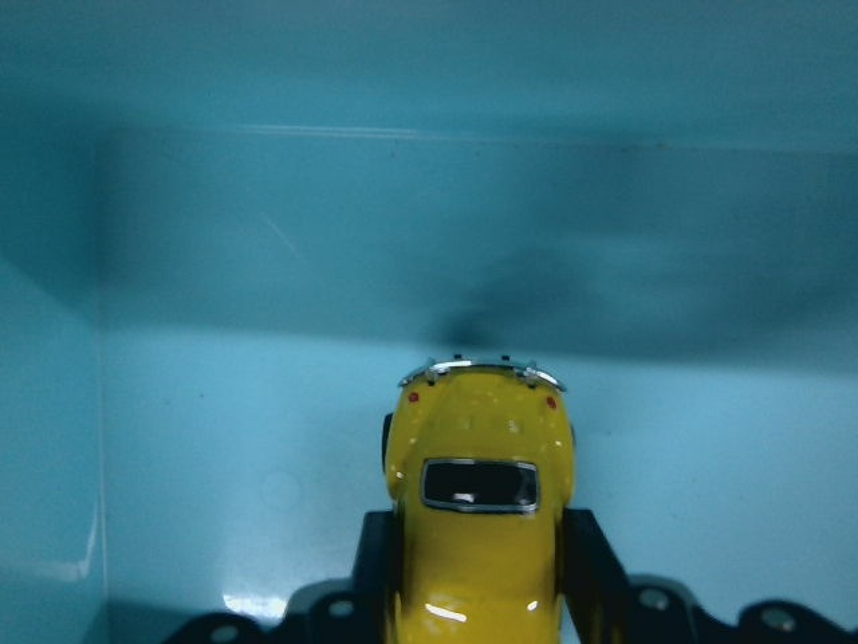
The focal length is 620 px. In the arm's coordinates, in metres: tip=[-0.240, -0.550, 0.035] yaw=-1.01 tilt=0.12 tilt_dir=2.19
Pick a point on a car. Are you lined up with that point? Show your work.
Car: pixel (480, 497)
Where the gripper would land: (479, 551)
Offset right in the picture ≈ 0.002 m
Offset up in the picture ≈ 0.024 m
Picture right, in the arm's axes = (cos(yaw), sin(yaw)) = (cos(-1.01), sin(-1.01)) = (0.532, -0.847)
Picture up, in the arm's axes = (-sin(yaw), cos(yaw)) = (0.847, 0.532)
Move = offset right × picture right + offset up × picture up = 0.002 × (0.532, -0.847) + 0.024 × (0.847, 0.532) = (0.021, 0.011) m
Target = tip + move = (-0.240, -0.550) + (0.021, 0.011) = (-0.219, -0.539) m
Length of the move = √(0.021² + 0.011²) = 0.024 m
Lined up (within 0.02 m)? 0.024 ≥ 0.02, so no
